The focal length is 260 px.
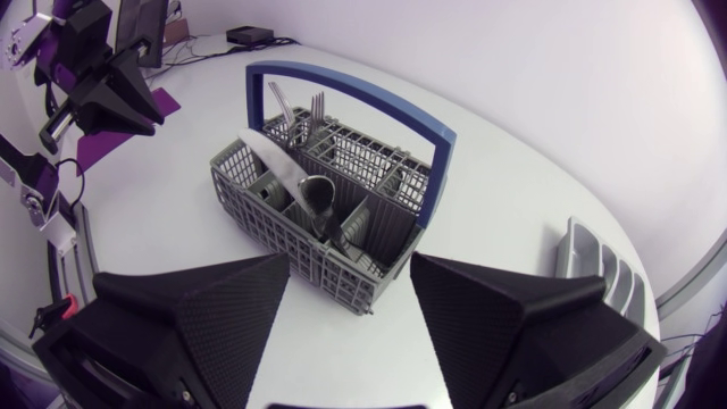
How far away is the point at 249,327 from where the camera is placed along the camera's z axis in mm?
71

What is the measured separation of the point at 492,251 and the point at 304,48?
0.94 m

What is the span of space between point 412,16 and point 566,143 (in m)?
0.55

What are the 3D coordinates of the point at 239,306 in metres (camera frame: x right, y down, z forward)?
(-0.033, 0.034, 0.065)

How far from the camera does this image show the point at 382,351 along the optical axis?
245 millimetres

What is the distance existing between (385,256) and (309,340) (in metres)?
0.13

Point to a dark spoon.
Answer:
[316, 200]

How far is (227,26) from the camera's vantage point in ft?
3.80

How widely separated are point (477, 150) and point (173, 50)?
4.640 feet

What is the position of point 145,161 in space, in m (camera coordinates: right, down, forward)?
(-0.424, -0.061, 0.401)

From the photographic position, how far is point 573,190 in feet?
1.56

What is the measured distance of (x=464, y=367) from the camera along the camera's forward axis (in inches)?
2.44

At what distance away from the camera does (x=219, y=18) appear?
116.2 centimetres

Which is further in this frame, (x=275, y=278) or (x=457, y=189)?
(x=457, y=189)

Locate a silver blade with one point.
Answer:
(272, 161)

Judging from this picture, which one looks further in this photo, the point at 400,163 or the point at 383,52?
the point at 383,52

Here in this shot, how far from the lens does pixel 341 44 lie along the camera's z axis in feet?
2.66

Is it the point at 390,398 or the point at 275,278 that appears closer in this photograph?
the point at 275,278

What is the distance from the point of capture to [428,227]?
0.37m
